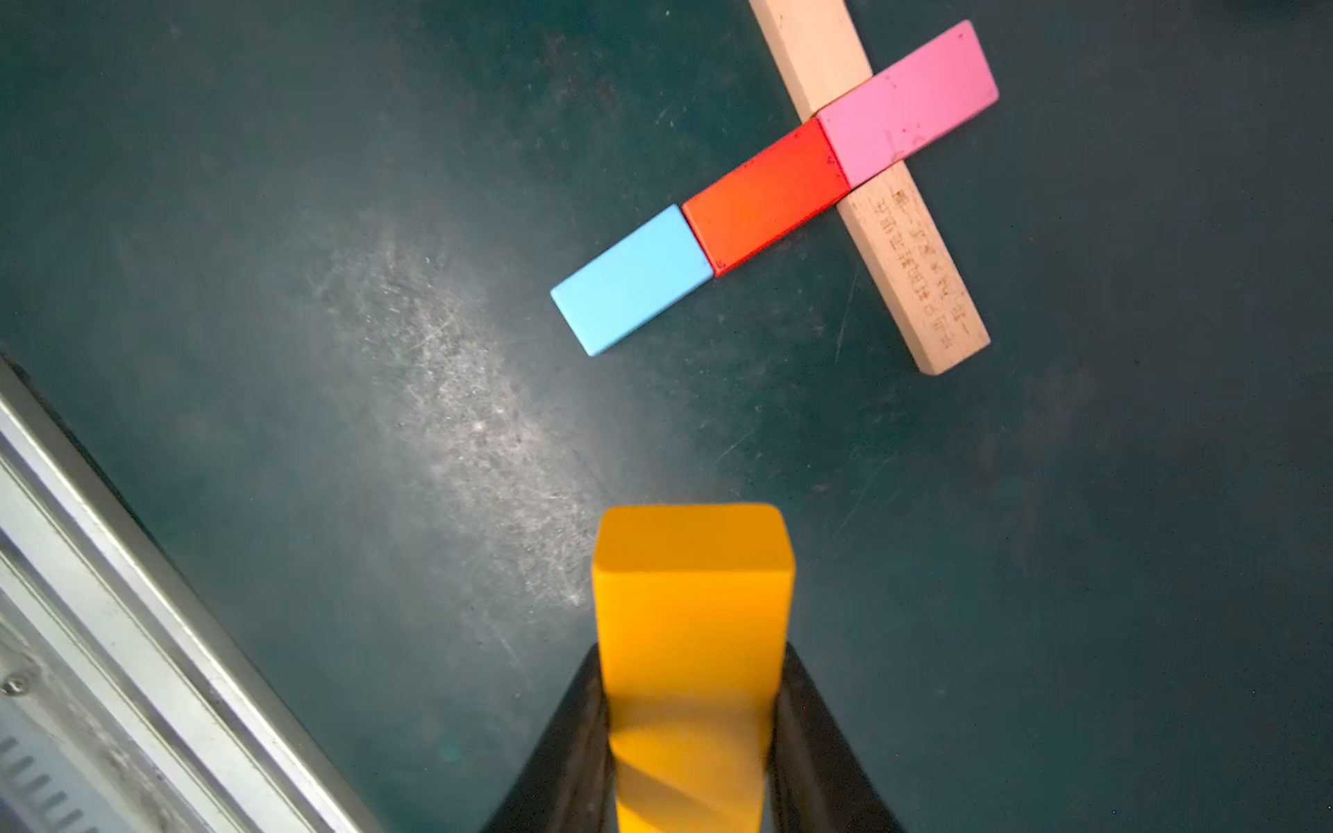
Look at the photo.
At its longest, the stem measures roughly 6.0 cm.
Side to side, the width of the stem is about 2.9 cm.
Of the stem and the orange bar, the more remote from the camera is the stem.
